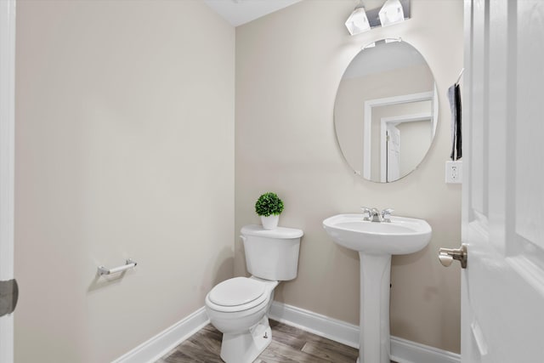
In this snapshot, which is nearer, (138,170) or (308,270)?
(138,170)

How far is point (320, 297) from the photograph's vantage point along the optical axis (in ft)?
6.41

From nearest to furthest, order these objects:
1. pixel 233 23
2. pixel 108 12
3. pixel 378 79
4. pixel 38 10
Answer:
pixel 38 10 → pixel 108 12 → pixel 378 79 → pixel 233 23

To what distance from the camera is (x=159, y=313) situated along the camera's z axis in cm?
171

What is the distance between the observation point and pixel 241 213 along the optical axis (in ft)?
7.61

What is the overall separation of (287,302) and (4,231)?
192cm

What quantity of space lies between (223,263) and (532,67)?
224cm

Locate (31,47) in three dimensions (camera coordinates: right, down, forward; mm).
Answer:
(-1069, -598, 1140)

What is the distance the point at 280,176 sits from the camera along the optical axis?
212 centimetres

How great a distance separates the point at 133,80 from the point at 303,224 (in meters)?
1.52

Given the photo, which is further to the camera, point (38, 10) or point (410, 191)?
point (410, 191)

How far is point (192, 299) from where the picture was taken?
1942 millimetres

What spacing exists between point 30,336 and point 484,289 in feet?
5.56

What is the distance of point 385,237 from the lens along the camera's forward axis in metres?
1.29

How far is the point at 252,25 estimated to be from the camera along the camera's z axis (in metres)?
2.25

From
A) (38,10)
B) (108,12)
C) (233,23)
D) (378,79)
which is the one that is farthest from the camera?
(233,23)

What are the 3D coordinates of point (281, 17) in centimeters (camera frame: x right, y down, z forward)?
(8, -134, 209)

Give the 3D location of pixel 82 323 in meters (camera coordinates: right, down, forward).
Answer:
(-0.98, 0.73, 1.32)

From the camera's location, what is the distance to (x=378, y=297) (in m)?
1.50

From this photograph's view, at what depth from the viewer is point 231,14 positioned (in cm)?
217

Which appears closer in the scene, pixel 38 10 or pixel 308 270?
pixel 38 10

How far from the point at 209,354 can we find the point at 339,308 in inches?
37.5

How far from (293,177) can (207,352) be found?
4.49ft
